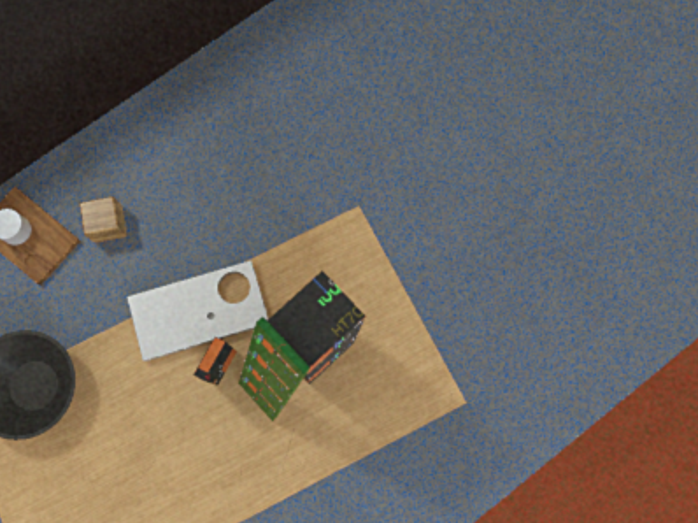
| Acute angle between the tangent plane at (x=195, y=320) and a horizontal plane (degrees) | 0 |
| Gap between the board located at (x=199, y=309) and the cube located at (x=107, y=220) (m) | 0.077 |
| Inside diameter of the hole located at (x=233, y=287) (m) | 0.040 |
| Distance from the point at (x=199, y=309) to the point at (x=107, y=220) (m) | 0.150 |
